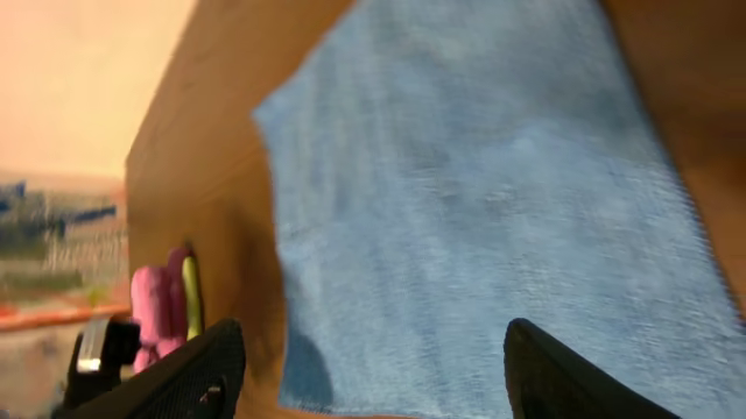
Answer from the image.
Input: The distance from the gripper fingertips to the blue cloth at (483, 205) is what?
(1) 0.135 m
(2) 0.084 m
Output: 1
